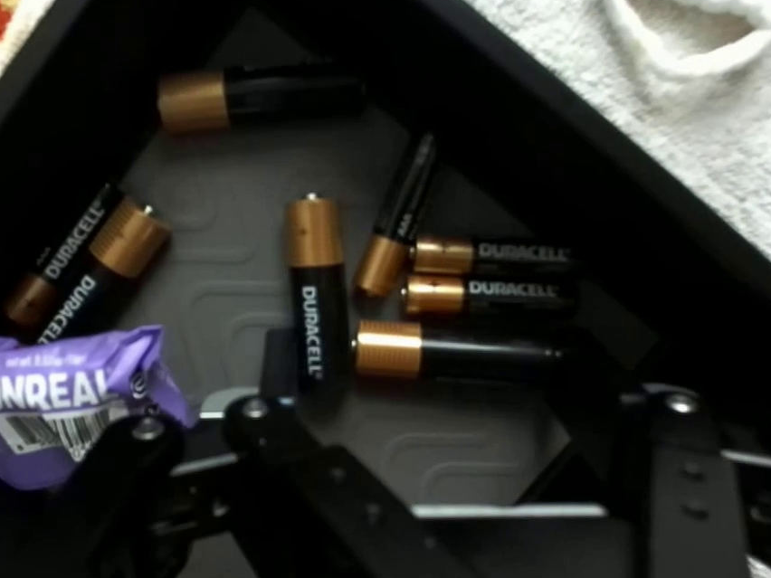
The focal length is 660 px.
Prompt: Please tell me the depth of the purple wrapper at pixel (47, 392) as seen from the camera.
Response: About 14.0 centimetres

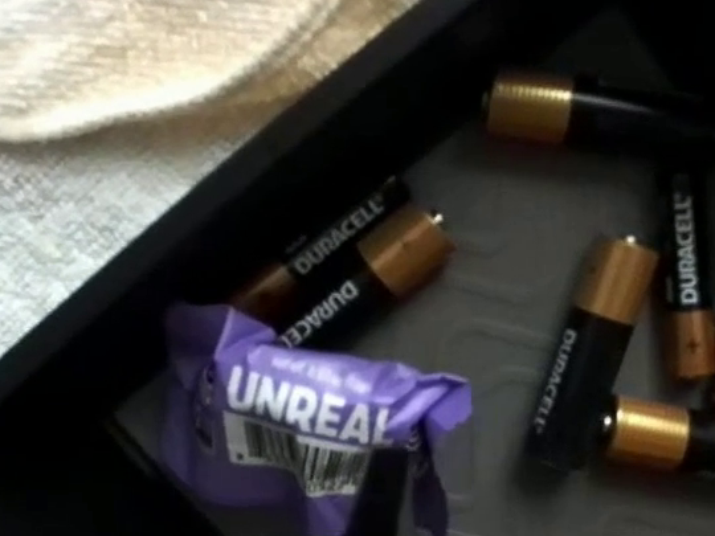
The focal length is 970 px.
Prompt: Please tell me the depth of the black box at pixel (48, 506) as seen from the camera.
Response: About 18.1 centimetres

